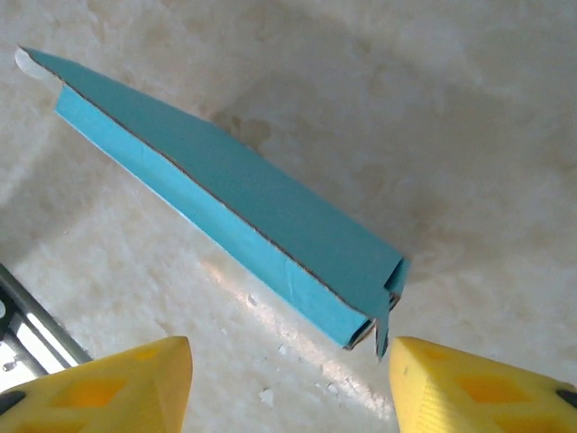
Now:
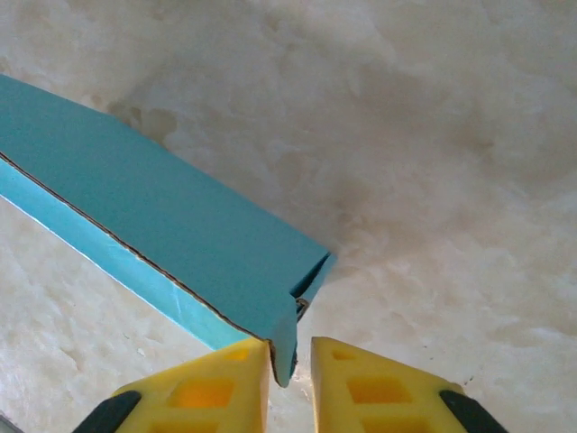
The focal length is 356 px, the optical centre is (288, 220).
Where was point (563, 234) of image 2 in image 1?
out of view
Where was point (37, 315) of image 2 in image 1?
[138, 290]
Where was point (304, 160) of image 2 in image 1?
[385, 171]
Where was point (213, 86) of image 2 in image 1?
[306, 100]
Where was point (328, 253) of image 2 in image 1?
[403, 258]
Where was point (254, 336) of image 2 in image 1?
[364, 313]
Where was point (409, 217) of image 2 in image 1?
[485, 231]
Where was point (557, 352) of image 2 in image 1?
out of view
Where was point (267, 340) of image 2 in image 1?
[375, 317]
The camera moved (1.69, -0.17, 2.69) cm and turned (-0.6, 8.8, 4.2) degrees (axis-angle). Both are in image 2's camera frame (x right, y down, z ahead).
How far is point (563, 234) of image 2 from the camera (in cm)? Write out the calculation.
In image 1: out of view, so can't triangulate
Depth ≈ 20.2 cm
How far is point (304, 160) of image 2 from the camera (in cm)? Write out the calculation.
In image 1: (385, 171)
Lens distortion: small
With the camera's turn undone = (385, 171) rotated by (0.6, -8.8, -4.2) degrees = (325, 164)
Parallax in x = 325 − 304 = 21 px
Pixels from centre = 325 − 288 = 37 px
Depth = (focal length × move right − pixels from centre × move ahead) / parallax = (356 × 1.69 − 37 × 2.69) / 21 = (601.64 − 99.53) / 21 = 502.11 / 21 = 23.9 cm
